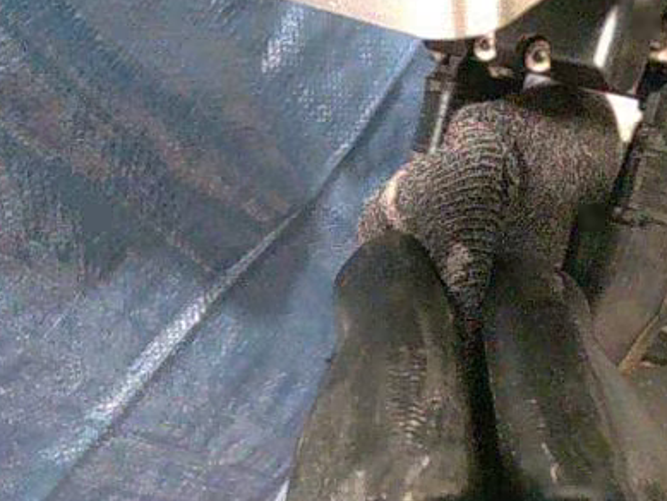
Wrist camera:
Input: I want the depth gap: how far behind point (479, 115) is point (0, 105)? I need it in centimetres. Leave out the unit.
Output: 8.5
Input: For this photo, is point (117, 50) or point (360, 297) closer to the camera?
Output: point (360, 297)
Input: What is the distance between the camera and point (156, 493)? I need it in centimetres. Leave out the unit.
Output: 32.5
Input: Would you say point (235, 481) lies more than 90 centimetres from where the camera is?
Output: no
Input: Measure point (156, 493) to point (360, 297), straight line. I need it in centimetres. Leave out the unit.
Output: 28.0
